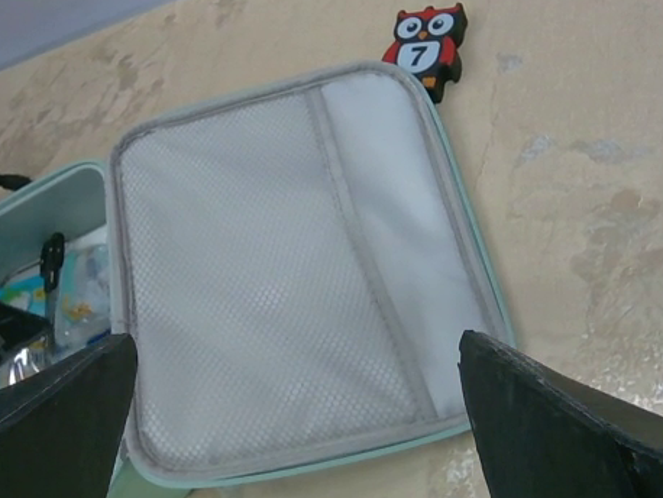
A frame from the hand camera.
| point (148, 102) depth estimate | 54.6 cm |
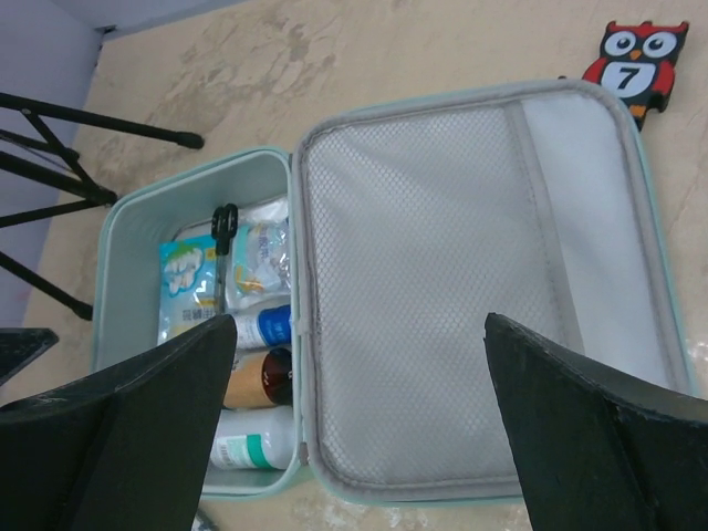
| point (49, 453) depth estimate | 6.2 cm |
